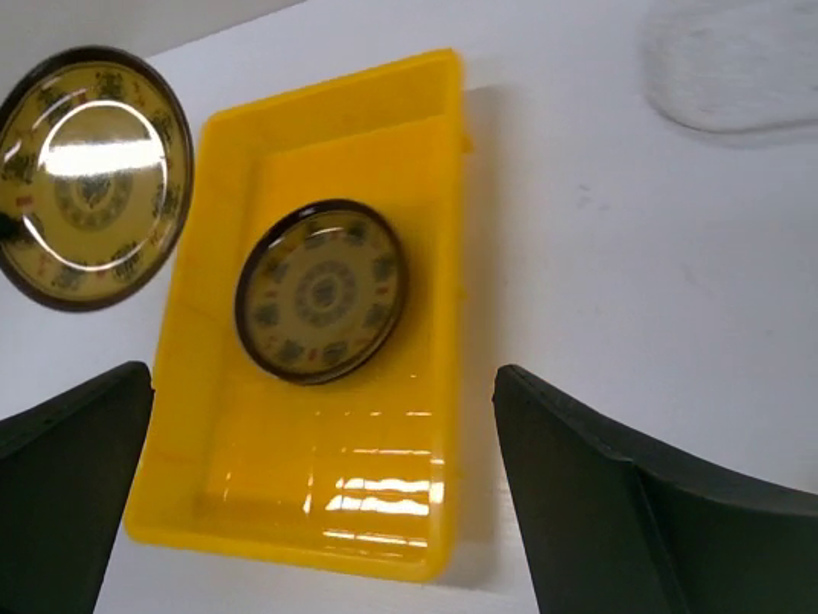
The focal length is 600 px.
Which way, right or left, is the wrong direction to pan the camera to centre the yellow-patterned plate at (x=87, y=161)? right
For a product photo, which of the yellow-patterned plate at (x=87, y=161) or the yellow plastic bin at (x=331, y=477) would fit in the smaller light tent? the yellow-patterned plate
